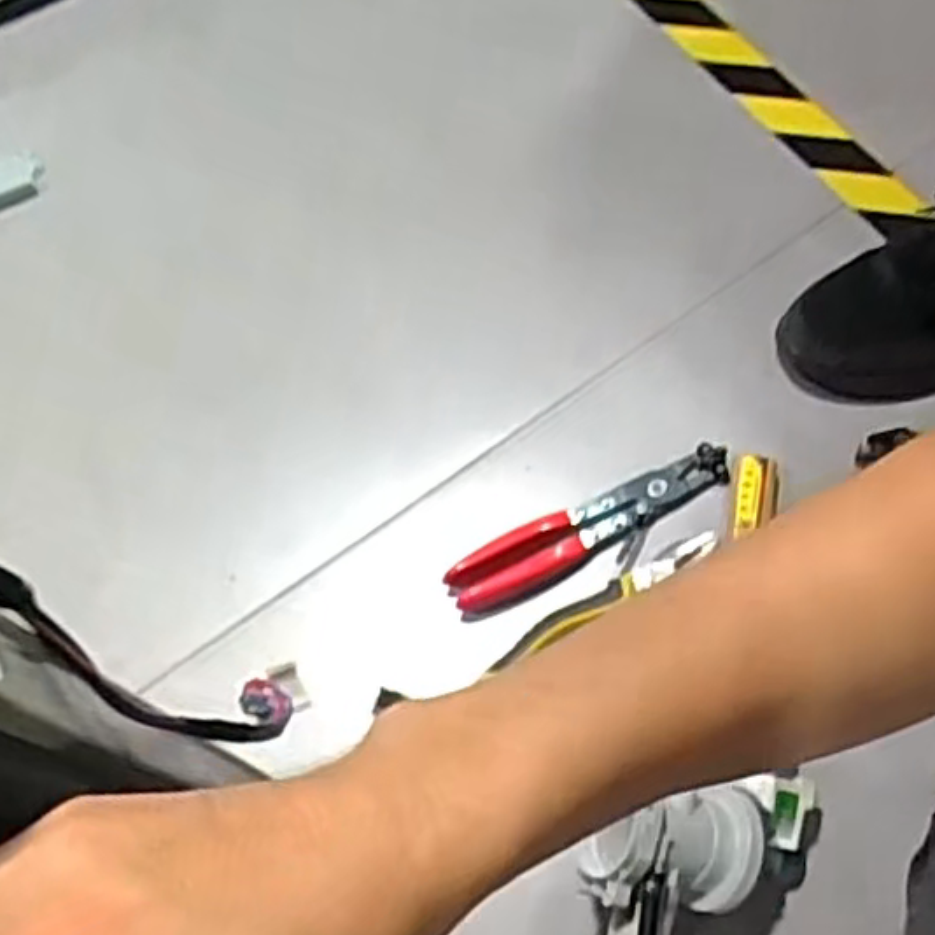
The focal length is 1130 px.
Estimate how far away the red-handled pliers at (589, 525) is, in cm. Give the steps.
Edge pixels: (452, 598), (729, 459)
Actual size across the line of sight: about 21.9 cm
Apparent size = sqrt((729 - 452)^2 + (598 - 459)^2) = 310 px
Distance = focal length * actual size / apparent size = 1130 * 21.9 / 310 = 79.8 cm
